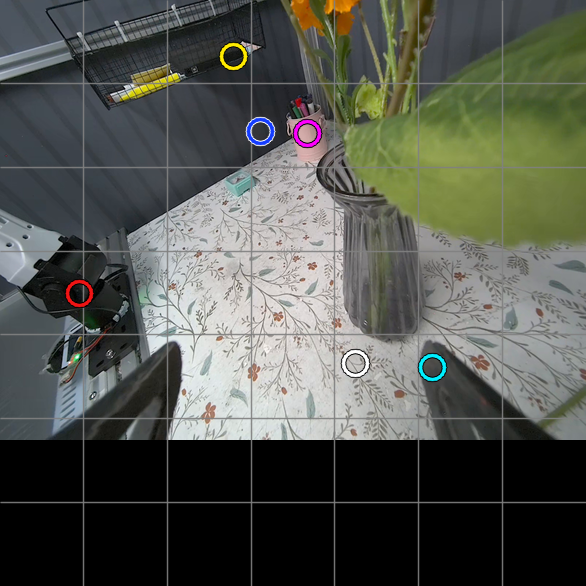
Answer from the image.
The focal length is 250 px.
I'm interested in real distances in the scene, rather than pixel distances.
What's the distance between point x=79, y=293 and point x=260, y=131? 62.3 centimeters
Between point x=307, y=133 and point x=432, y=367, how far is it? 62.3 centimeters
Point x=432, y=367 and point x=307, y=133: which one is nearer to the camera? point x=432, y=367
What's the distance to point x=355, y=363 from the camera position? 29.8 centimeters
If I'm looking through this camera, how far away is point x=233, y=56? 56.6 centimeters
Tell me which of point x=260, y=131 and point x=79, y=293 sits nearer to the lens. point x=79, y=293
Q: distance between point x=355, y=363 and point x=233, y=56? 61.6 centimeters
